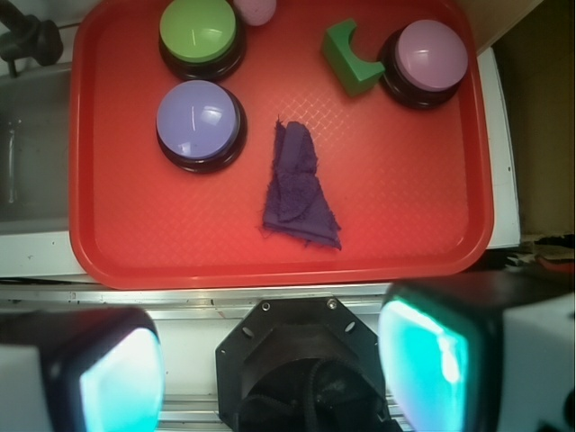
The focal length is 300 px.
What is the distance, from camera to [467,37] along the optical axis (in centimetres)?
27.7

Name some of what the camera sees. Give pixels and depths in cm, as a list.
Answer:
- dark green block (348, 60): 26.0 cm
- crumpled purple cloth (299, 191): 26.5 cm

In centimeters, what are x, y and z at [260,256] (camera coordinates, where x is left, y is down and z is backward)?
(1.3, 3.4, -28.7)

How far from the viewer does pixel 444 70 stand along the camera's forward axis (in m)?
0.259

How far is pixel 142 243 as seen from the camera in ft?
0.936

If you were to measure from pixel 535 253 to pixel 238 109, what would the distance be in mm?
336

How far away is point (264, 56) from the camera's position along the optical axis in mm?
292

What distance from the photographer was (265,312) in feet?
0.904

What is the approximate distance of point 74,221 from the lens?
27.5cm

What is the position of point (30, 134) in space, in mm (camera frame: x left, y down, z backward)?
(255, -90, -290)

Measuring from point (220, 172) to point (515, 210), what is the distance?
0.308 meters

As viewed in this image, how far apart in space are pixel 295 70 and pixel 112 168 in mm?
207

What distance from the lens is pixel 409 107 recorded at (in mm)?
287

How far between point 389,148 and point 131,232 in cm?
26.5

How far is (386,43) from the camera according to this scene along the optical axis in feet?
0.925
